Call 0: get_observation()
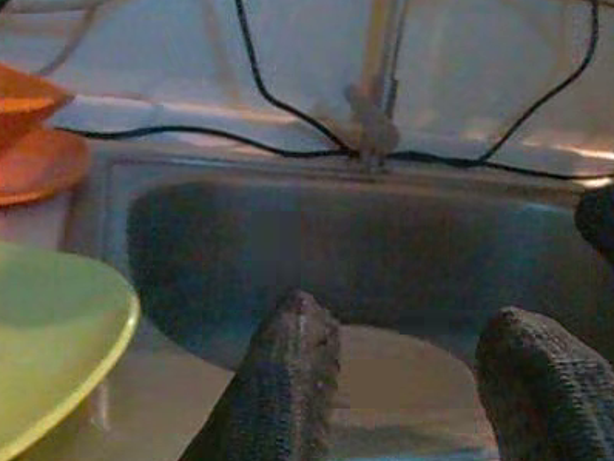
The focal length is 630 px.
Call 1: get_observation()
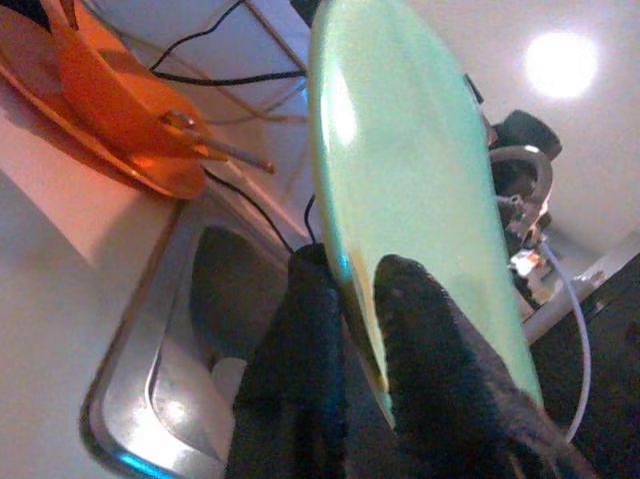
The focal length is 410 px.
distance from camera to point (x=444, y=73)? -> 21 cm
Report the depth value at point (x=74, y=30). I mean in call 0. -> 55 cm
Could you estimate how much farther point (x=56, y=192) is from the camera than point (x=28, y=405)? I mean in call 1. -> 11 cm
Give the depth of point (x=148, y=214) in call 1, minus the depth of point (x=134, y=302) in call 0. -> 10 cm
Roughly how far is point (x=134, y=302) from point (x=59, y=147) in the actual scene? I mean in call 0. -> 27 cm
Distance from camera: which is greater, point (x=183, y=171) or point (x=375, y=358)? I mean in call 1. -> Point (x=183, y=171)
